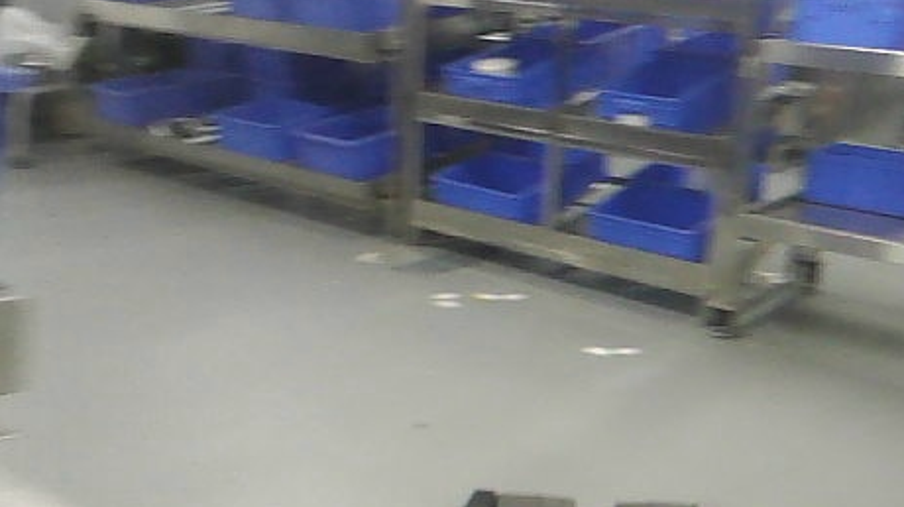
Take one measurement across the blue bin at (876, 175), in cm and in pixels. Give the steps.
True size ≈ 17.5 cm
Edges: (871, 210), (881, 148)
Size in pixels = √((881 − 871)² + (210 − 148)²) = 63 px
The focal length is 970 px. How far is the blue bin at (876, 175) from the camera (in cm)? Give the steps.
Distance = focal length × true size / size in pixels = 970 × 17.5 / 63 = 269.4 cm
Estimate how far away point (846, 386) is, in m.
2.533
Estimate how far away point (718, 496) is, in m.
2.026
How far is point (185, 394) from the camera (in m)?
2.374
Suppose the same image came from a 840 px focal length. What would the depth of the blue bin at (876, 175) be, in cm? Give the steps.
Distance = focal length × true size / size in pixels = 840 × 17.5 / 63 = 233.3 cm
